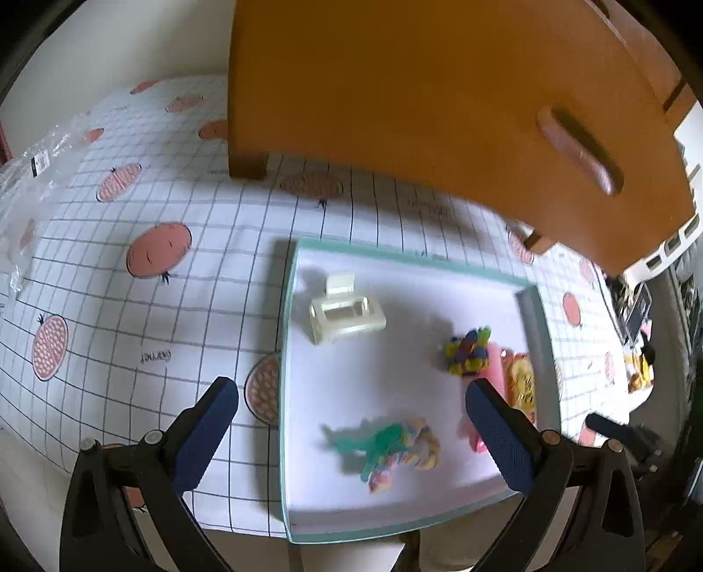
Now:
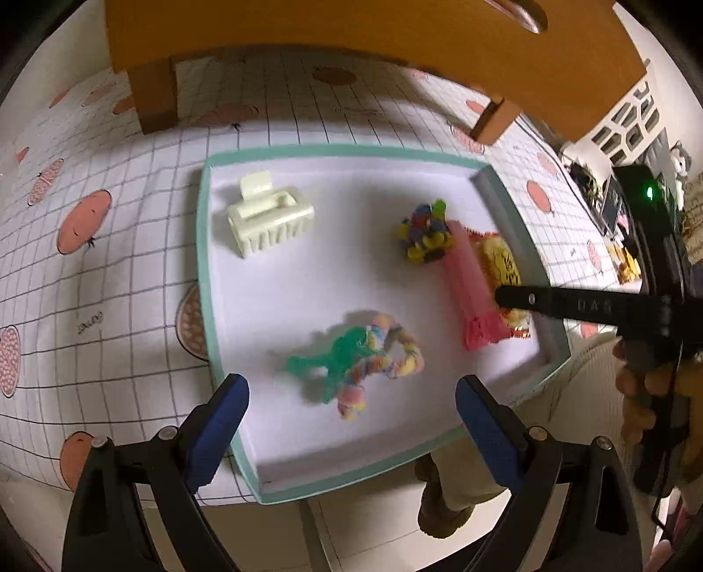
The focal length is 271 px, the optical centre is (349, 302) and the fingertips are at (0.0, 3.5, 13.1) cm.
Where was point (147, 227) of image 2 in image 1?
[227, 285]
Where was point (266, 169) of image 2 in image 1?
[350, 267]
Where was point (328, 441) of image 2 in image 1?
[353, 504]
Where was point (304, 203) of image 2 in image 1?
[379, 315]
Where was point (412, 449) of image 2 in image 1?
[417, 522]
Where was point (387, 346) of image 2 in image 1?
[417, 444]
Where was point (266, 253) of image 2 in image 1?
[336, 345]
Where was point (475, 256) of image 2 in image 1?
[503, 376]
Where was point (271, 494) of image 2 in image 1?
[300, 535]
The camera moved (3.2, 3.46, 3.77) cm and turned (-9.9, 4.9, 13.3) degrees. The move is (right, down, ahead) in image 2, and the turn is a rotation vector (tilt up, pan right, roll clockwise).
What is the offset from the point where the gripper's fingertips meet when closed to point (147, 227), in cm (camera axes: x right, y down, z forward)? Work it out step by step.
In image 1: (227, 285)
Lens distortion: too large to triangulate
Estimated depth ≈ 15.9 cm
Right of the camera ≈ -15.5 cm
Down from the camera ≈ -5.8 cm
Offset = (right, down, depth) - fingertips = (-15.5, -5.8, 15.9) - (0.0, 3.5, 13.1) = (-15.5, -9.3, 2.8) cm
Between the fingers? no
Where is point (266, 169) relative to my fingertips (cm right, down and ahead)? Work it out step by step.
In image 1: (350, 267)
Lens distortion: too large to triangulate
Estimated depth ≈ 19.2 cm
Right of the camera ≈ -6.7 cm
Down from the camera ≈ -10.8 cm
Offset = (right, down, depth) - fingertips = (-6.7, -10.8, 19.2) - (0.0, 3.5, 13.1) = (-6.7, -14.3, 6.1) cm
Between the fingers? no
